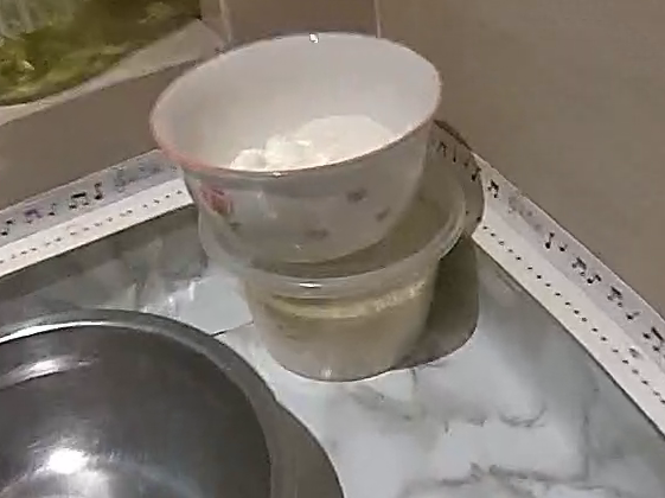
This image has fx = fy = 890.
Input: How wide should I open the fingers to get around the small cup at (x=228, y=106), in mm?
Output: about 100 millimetres
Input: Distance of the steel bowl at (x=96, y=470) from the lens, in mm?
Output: about 382 millimetres
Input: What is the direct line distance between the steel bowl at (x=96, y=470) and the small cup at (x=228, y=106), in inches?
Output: about 6.6 inches
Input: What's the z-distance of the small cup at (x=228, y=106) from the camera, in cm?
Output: about 36.1 centimetres
